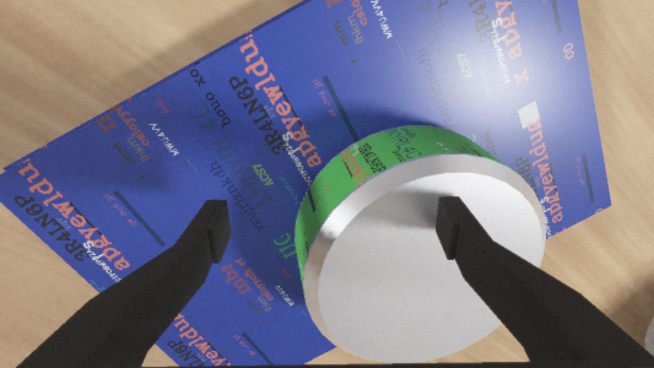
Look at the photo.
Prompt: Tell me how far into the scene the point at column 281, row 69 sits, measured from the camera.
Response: 0.130 metres

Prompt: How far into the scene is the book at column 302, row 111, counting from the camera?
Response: 0.137 metres

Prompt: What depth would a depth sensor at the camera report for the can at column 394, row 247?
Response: 0.125 metres

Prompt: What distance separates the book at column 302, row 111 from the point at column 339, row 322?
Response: 0.071 metres

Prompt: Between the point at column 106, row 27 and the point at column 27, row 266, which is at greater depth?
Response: the point at column 27, row 266

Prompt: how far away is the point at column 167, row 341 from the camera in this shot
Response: 0.172 metres

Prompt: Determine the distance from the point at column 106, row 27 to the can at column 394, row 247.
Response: 0.113 metres

